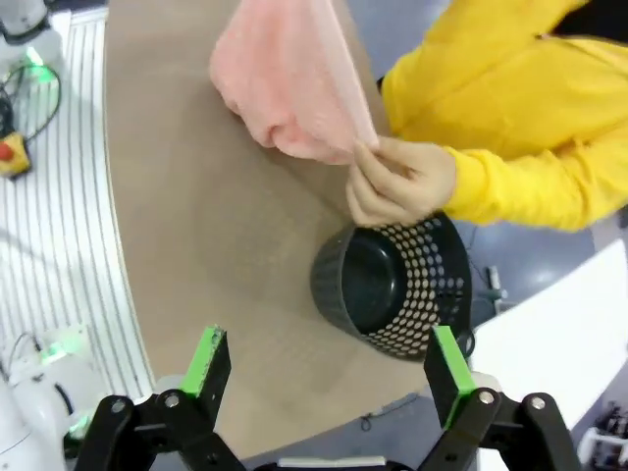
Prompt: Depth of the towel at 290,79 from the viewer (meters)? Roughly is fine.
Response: 0.45

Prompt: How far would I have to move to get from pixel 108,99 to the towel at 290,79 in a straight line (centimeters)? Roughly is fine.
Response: 38

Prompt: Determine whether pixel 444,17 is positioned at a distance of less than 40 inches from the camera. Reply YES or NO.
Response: YES

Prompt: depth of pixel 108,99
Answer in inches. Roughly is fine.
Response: 22

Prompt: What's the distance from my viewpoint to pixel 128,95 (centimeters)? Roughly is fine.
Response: 58

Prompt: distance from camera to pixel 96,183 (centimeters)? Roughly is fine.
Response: 66

